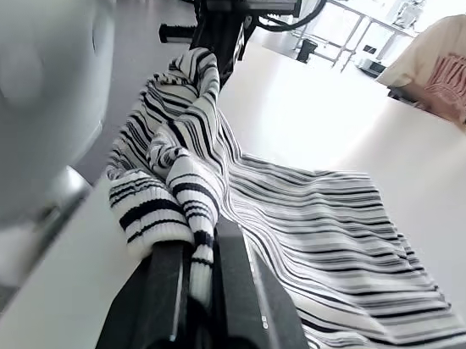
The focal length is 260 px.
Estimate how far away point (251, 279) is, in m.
0.061
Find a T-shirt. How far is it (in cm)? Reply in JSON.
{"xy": [440, 60], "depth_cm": 93.5}
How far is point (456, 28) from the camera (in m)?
0.903
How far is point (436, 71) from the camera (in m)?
0.947
